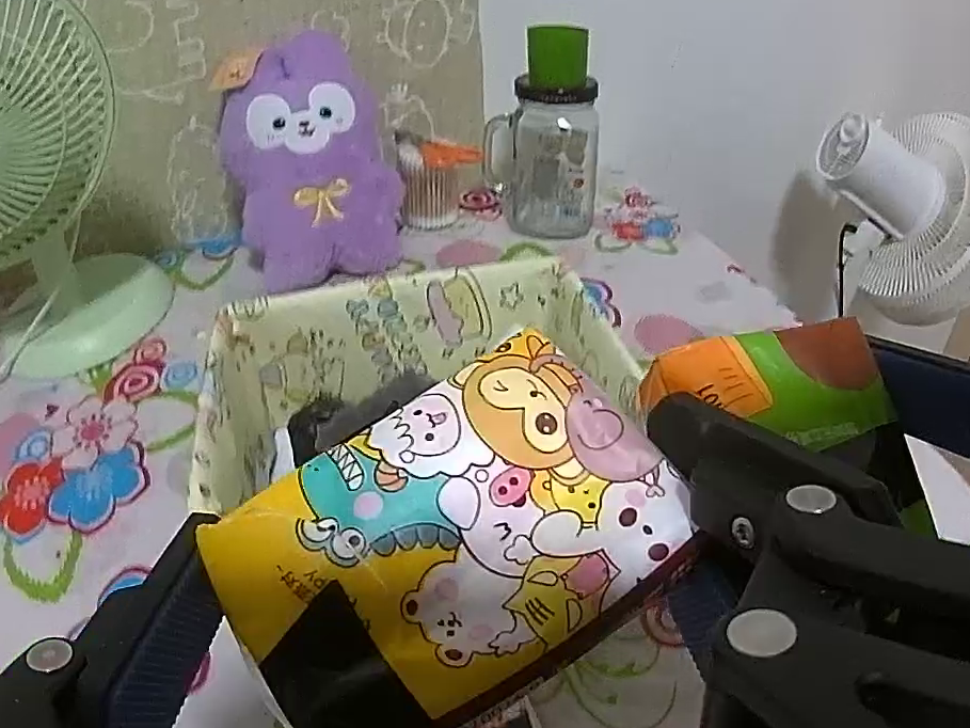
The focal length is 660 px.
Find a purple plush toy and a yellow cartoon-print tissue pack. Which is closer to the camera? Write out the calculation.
Purple plush toy: at (313, 157), depth: about 50.4 cm
Yellow cartoon-print tissue pack: at (494, 488), depth: about 10.2 cm
Compare the depths: 10.2 < 50.4
Closer: yellow cartoon-print tissue pack
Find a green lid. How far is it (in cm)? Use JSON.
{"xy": [557, 58], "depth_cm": 49.7}
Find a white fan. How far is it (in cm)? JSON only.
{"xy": [921, 210], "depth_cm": 62.8}
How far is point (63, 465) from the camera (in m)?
0.38
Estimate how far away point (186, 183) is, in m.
0.59
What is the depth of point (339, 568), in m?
0.09
